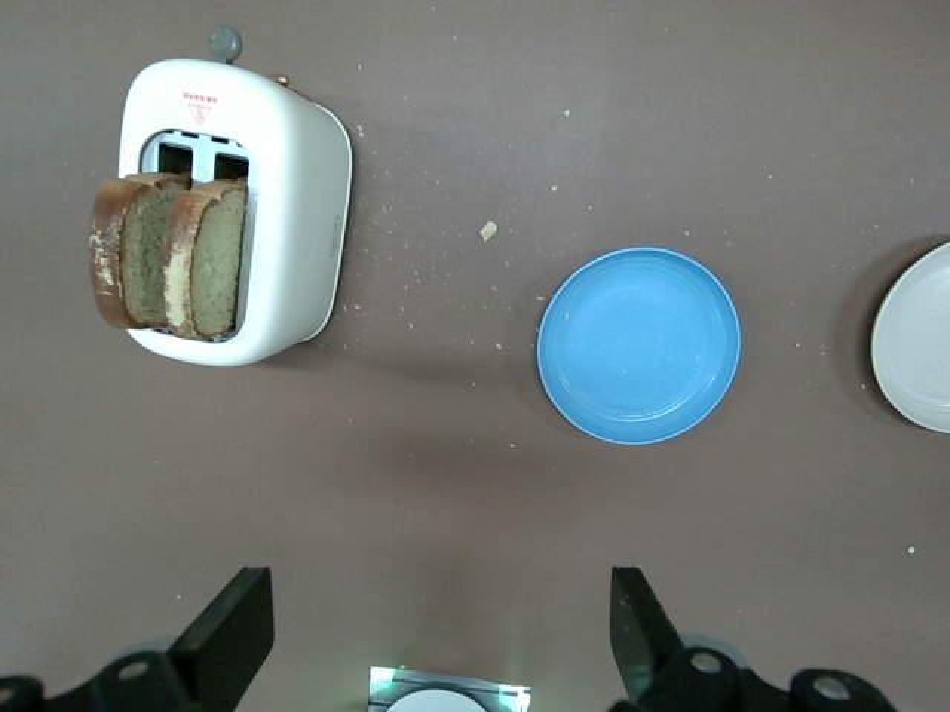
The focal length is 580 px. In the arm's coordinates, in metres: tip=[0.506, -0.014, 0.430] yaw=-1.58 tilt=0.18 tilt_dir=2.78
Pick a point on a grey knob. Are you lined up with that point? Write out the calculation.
Grey knob: pixel (226, 43)
Where the gripper would land: (495, 315)
Gap right in the image: about -0.186 m
Gap up in the image: about 0.224 m
Image right, in the arm's axes = (cos(yaw), sin(yaw)) = (cos(-1.58), sin(-1.58)) = (-0.009, -1.000)
Image up, in the arm's axes = (-sin(yaw), cos(yaw)) = (1.000, -0.009)
Move = gap right * image right + gap up * image up = -0.186 * (-0.009, -1.000) + 0.224 * (1.000, -0.009) = (0.226, 0.184) m
New position = tip + move = (0.506, -0.014) + (0.226, 0.184) = (0.732, 0.170) m
Distance to move = sqrt(0.226^2 + 0.184^2) = 0.291 m
Lined up (within 0.02 m)? 0.291 >= 0.02, so no
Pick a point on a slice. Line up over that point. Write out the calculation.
Slice: pixel (205, 226)
Where the gripper would land: (495, 315)
Gap right in the image: about -0.177 m
Gap up in the image: about 0.097 m
Image right, in the arm's axes = (cos(yaw), sin(yaw)) = (cos(-1.58), sin(-1.58)) = (-0.009, -1.000)
Image up, in the arm's axes = (-sin(yaw), cos(yaw)) = (1.000, -0.009)
Move = gap right * image right + gap up * image up = -0.177 * (-0.009, -1.000) + 0.097 * (1.000, -0.009) = (0.099, 0.176) m
New position = tip + move = (0.506, -0.014) + (0.099, 0.176) = (0.605, 0.162) m
Distance to move = sqrt(0.099^2 + 0.176^2) = 0.202 m
Already lined up (within 0.02 m)? 0.202 >= 0.02, so no
